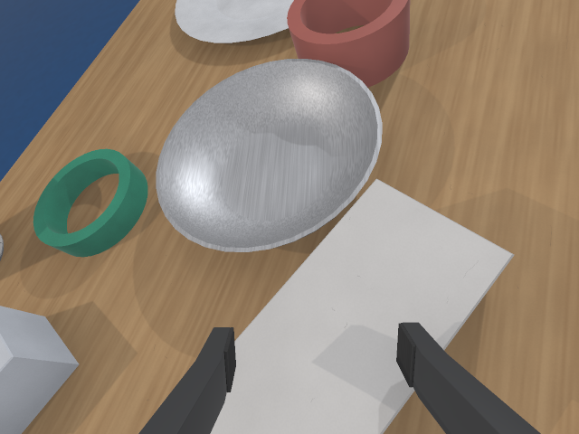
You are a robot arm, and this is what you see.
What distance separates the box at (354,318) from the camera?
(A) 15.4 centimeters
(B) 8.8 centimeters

(A) 15.4 centimeters

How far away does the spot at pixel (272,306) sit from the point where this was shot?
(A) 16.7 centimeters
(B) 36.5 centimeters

(A) 16.7 centimeters

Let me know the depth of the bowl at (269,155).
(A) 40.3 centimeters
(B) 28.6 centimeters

(B) 28.6 centimeters

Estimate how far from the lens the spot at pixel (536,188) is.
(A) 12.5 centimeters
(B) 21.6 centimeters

(B) 21.6 centimeters

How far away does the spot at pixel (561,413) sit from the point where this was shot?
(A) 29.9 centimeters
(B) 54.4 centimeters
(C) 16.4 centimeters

(C) 16.4 centimeters

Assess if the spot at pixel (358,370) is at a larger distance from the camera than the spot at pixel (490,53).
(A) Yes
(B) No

(B) No

